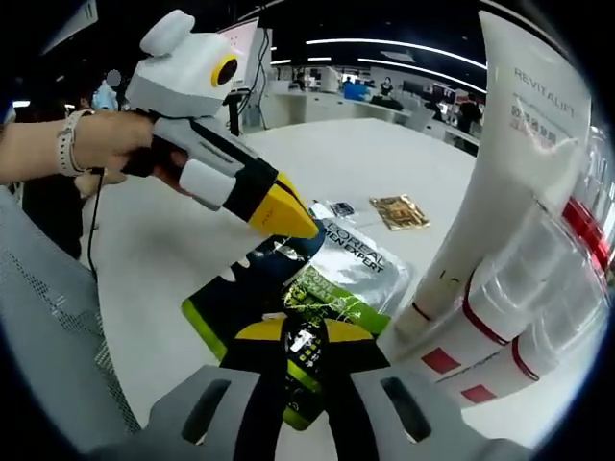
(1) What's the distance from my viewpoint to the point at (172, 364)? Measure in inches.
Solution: 3.5 inches.
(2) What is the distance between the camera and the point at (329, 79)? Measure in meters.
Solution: 3.294 meters.
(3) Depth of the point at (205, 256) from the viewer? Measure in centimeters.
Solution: 16.3 centimeters.
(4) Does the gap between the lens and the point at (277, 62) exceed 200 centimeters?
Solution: Yes.
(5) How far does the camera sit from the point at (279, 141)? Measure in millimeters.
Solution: 433 millimeters.
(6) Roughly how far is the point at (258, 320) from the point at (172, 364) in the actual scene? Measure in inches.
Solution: 2.8 inches.
